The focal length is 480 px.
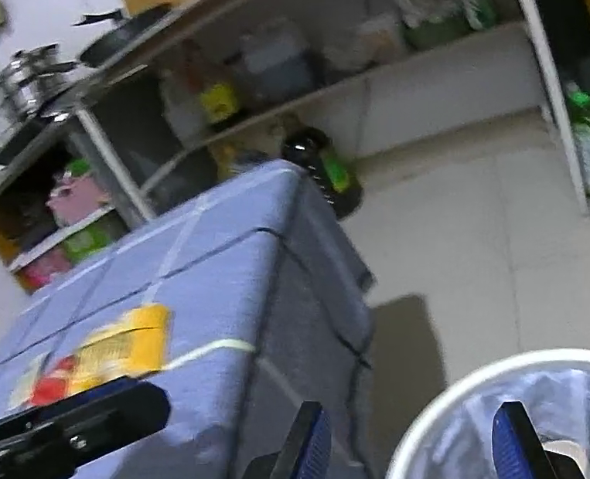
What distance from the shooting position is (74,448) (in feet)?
0.448

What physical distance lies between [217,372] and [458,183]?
1085mm

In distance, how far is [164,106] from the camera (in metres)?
1.395

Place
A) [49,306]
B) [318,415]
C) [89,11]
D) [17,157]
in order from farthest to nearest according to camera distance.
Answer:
1. [89,11]
2. [17,157]
3. [49,306]
4. [318,415]

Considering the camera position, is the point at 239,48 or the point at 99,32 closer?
the point at 239,48

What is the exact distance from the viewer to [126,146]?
48.14 inches

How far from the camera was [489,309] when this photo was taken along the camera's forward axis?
0.795 metres

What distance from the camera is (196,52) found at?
1252 mm

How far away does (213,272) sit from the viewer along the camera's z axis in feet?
1.440

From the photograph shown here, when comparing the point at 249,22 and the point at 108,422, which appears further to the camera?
the point at 249,22

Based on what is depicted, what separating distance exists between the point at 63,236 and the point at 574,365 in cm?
140.0

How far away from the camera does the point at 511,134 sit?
125.8 centimetres

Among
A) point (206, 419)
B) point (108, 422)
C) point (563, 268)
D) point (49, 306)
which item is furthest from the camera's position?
point (563, 268)

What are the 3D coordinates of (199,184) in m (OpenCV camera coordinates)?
(-0.306, -0.176, 1.480)

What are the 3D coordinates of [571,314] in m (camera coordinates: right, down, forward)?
(0.454, 0.118, 0.683)

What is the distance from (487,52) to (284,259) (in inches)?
41.04

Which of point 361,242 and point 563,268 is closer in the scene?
point 563,268

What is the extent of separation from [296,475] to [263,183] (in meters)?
0.508

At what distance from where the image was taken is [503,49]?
114.6 cm

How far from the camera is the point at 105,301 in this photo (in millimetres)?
548

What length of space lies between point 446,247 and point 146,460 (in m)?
0.883

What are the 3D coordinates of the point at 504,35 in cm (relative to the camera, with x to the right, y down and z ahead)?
(53.1, -57.5, 111.9)

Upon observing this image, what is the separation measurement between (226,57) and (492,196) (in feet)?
2.698
